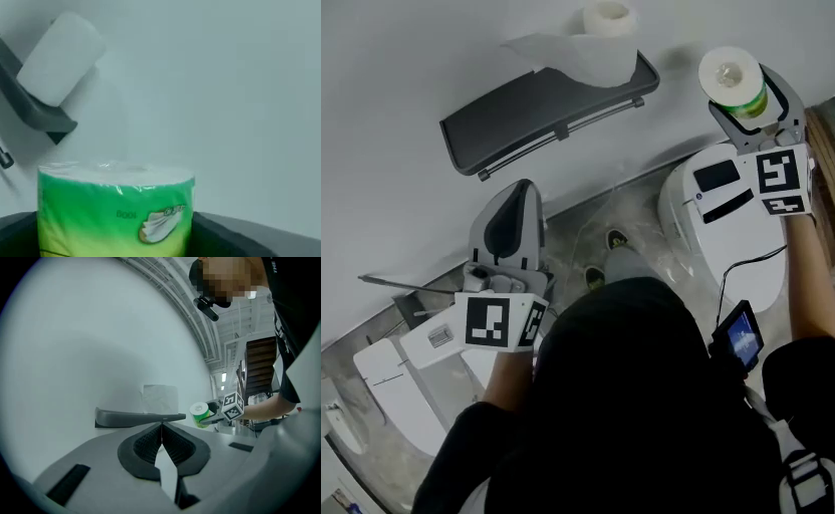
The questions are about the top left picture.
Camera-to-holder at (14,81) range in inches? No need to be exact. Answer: Maybe 4 inches.
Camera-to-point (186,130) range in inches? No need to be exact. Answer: Maybe 9 inches.
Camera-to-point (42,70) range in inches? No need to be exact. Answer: Maybe 5 inches.
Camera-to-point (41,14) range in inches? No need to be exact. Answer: Maybe 9 inches.
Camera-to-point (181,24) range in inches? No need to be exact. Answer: Maybe 9 inches.
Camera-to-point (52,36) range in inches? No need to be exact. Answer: Maybe 5 inches.
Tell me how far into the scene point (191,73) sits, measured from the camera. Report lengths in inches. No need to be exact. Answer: It's about 9 inches away.
